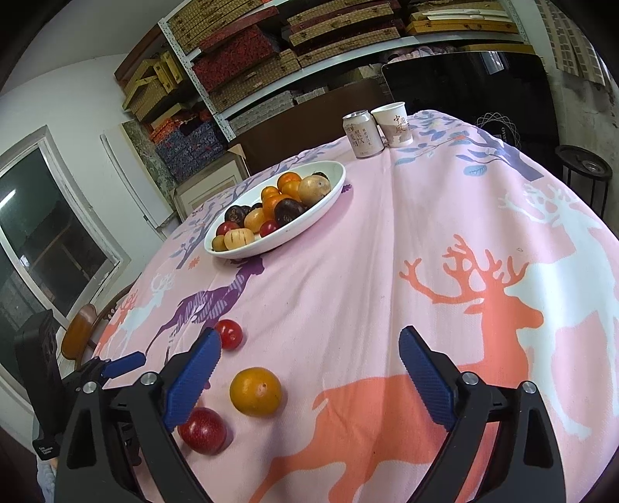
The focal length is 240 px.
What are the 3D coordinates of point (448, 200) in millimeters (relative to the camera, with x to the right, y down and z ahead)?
(143, -67, 213)

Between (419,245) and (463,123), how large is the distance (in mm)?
364

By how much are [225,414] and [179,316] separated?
0.194 meters

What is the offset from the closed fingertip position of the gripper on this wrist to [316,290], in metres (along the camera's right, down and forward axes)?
(0.004, -0.012, 0.092)

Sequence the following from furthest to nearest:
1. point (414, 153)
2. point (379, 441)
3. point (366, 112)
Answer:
point (366, 112) > point (414, 153) > point (379, 441)

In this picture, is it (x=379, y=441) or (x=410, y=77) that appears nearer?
(x=379, y=441)

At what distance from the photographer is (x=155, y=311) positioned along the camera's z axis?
1.155 feet

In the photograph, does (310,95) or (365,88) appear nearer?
(365,88)

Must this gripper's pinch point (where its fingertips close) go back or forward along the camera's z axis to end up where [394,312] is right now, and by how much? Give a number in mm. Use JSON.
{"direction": "forward", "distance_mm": 35}

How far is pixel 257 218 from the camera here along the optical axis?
1.123 feet

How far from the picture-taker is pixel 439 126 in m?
0.382

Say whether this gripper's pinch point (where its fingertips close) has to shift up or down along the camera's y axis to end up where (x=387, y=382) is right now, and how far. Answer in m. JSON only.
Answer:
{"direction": "down", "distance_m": 0.036}

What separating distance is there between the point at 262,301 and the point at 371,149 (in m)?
0.355

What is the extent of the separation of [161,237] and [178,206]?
24.4 centimetres

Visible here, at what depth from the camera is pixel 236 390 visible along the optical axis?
0.136 meters

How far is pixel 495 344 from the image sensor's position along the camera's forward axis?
0.110 meters

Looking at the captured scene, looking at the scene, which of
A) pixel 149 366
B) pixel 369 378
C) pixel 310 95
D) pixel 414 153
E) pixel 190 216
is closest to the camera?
pixel 369 378

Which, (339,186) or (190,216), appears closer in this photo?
(339,186)

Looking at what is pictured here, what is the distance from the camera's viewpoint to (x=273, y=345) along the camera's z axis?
0.196m

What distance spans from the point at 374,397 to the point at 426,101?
3.811 ft

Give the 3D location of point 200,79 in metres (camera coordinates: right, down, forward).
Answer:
(-0.586, -0.977, 0.874)

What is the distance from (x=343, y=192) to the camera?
353 millimetres

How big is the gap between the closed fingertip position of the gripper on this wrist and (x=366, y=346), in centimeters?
5.0

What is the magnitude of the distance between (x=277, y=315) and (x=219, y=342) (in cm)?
11.3

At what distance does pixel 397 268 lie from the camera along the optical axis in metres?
0.192

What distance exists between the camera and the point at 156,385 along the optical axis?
0.062 m

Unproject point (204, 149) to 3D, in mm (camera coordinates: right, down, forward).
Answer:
(-694, -747, 1320)
